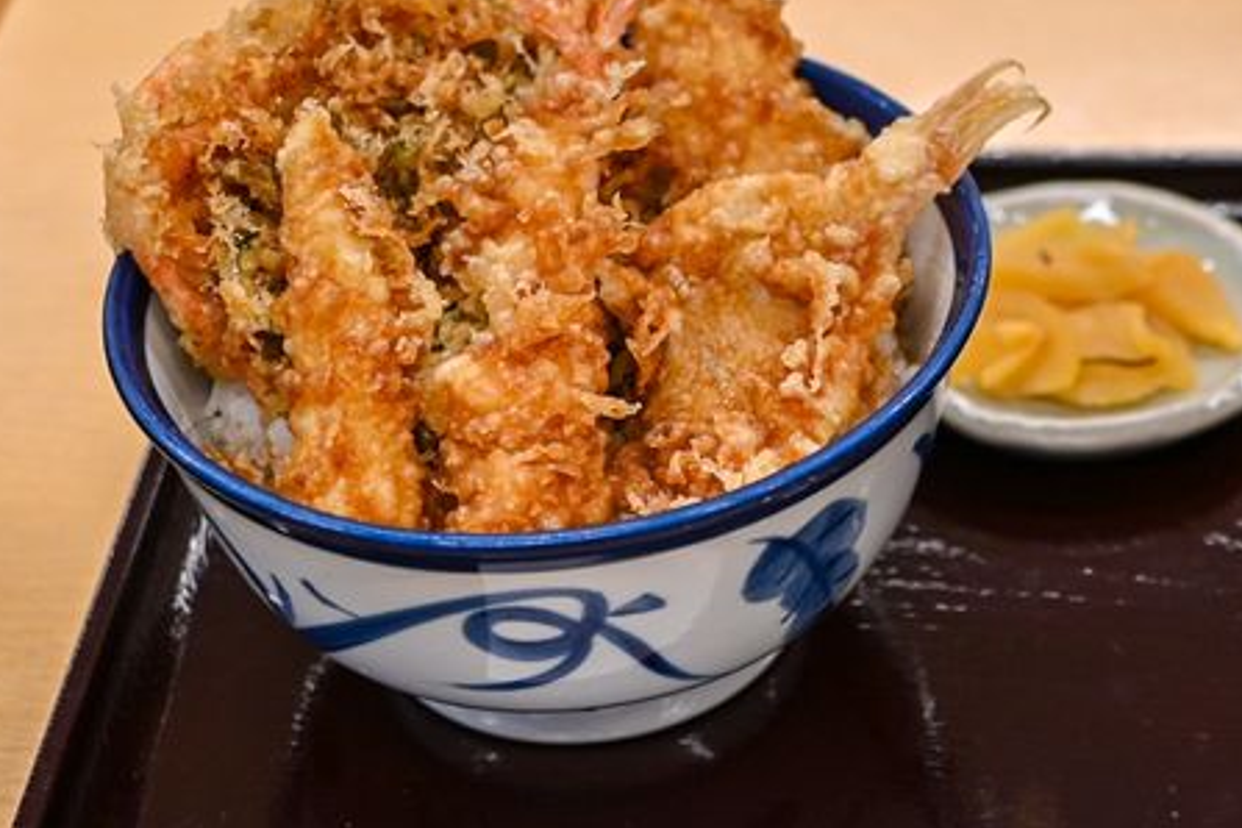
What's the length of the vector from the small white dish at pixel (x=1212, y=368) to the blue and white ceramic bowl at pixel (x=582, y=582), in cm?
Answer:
19.2 cm
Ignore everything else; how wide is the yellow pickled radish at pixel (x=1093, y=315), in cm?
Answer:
5.5 cm
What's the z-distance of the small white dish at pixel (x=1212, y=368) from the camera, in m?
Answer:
0.687 m
